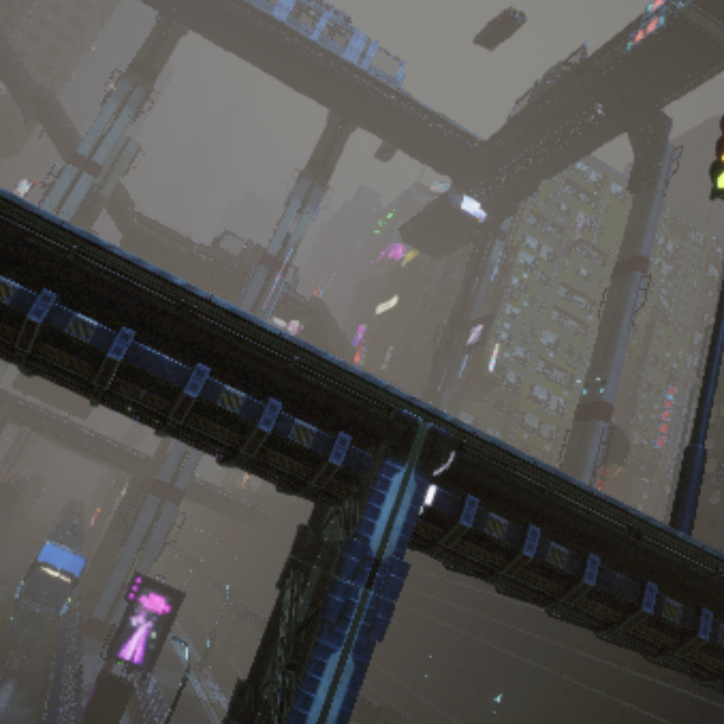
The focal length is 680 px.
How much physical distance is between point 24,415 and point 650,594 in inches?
2271

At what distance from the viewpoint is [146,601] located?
94.2ft

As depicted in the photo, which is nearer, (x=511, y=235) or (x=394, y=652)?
(x=394, y=652)

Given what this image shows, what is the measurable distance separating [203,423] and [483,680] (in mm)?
22576

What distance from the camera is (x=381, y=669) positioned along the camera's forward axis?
1433 inches

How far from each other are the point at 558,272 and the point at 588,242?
5847 mm

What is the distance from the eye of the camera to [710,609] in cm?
1454

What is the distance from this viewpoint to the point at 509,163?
51018 mm

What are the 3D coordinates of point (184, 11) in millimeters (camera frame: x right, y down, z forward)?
(-13316, -26368, 47886)

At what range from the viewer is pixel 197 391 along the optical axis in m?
11.0

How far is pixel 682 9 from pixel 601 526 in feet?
109

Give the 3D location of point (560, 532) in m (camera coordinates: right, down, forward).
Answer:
(3.61, 3.06, 13.35)

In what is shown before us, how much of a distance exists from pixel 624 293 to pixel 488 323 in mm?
14932

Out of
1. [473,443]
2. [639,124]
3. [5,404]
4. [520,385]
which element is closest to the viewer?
[473,443]

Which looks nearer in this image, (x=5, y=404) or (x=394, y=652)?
(x=394, y=652)

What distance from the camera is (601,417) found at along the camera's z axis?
120 feet

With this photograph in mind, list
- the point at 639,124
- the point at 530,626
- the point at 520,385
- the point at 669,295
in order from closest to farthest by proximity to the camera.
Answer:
the point at 530,626 < the point at 639,124 < the point at 520,385 < the point at 669,295

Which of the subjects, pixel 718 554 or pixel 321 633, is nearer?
pixel 321 633

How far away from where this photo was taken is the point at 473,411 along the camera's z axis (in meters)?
68.5

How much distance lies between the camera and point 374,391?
12.2 metres

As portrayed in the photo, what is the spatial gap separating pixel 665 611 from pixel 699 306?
250ft

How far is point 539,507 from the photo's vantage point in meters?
12.9

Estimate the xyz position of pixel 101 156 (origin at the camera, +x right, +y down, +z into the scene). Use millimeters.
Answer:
(-18940, -14980, 46921)
